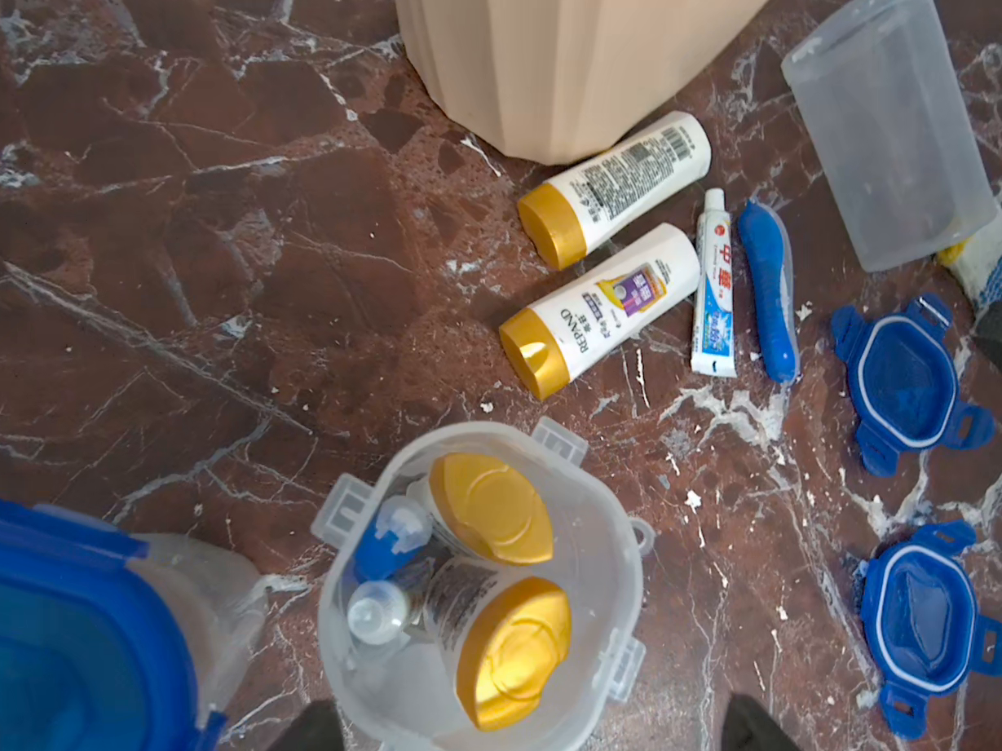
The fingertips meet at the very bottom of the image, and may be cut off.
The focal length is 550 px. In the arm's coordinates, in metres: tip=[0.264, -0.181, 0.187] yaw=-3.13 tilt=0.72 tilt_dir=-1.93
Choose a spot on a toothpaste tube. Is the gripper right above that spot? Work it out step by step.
Toothpaste tube: at (715, 293)
Spot straight below the gripper: (459, 652)
Error right in the picture ≈ 0.166 m
Error up in the picture ≈ 0.159 m
Picture right, in the arm's axes = (cos(yaw), sin(yaw)) = (cos(-3.13), sin(-3.13)) = (-1.000, -0.012)
Picture up, in the arm's axes = (-sin(yaw), cos(yaw)) = (0.012, -1.000)
Move = error right × picture right + error up × picture up = 0.166 × (-1.000, -0.012) + 0.159 × (0.012, -1.000) = (-0.164, -0.161) m
Goal = tip + move = (0.264, -0.181) + (-0.164, -0.161) = (0.100, -0.342) m
Length of the move = √((-0.164)² + (-0.161)²) = 0.230 m
Lined up (within 0.02 m)? 0.230 ≥ 0.02, so no
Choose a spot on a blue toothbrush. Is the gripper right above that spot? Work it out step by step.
Blue toothbrush: at (770, 293)
Spot straight below the gripper: (459, 652)
Error right in the picture ≈ 0.204 m
Error up in the picture ≈ 0.163 m
Picture right, in the arm's axes = (cos(yaw), sin(yaw)) = (cos(-3.13), sin(-3.13)) = (-1.000, -0.012)
Picture up, in the arm's axes = (-sin(yaw), cos(yaw)) = (0.012, -1.000)
Move = error right × picture right + error up × picture up = 0.204 × (-1.000, -0.012) + 0.163 × (0.012, -1.000) = (-0.202, -0.165) m
Goal = tip + move = (0.264, -0.181) + (-0.202, -0.165) = (0.062, -0.346) m
Length of the move = √((-0.202)² + (-0.165)²) = 0.261 m
Lined up (within 0.02 m)? 0.261 ≥ 0.02, so no
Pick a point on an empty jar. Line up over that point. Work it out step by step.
Empty jar: at (885, 116)
Spot straight below the gripper: (459, 652)
Error right in the picture ≈ 0.258 m
Error up in the picture ≈ 0.255 m
Picture right, in the arm's axes = (cos(yaw), sin(yaw)) = (cos(-3.13), sin(-3.13)) = (-1.000, -0.012)
Picture up, in the arm's axes = (-sin(yaw), cos(yaw)) = (0.012, -1.000)
Move = error right × picture right + error up × picture up = 0.258 × (-1.000, -0.012) + 0.255 × (0.012, -1.000) = (-0.255, -0.258) m
Goal = tip + move = (0.264, -0.181) + (-0.255, -0.258) = (0.009, -0.439) m
Length of the move = √((-0.255)² + (-0.258)²) = 0.363 m
Lined up already (within 0.02 m)? 0.363 ≥ 0.02, so no
